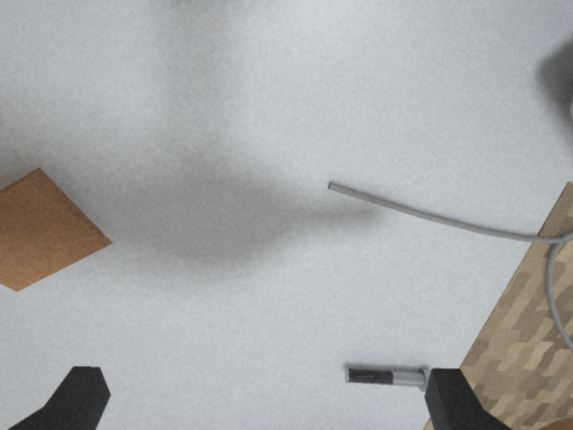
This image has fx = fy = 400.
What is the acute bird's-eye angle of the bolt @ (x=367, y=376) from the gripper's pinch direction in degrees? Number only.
9
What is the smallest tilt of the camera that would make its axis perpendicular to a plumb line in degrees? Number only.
58
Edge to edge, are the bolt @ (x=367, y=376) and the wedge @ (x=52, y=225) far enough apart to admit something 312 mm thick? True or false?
False
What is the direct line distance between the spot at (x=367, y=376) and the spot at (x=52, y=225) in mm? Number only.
219
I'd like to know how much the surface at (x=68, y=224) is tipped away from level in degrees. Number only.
14
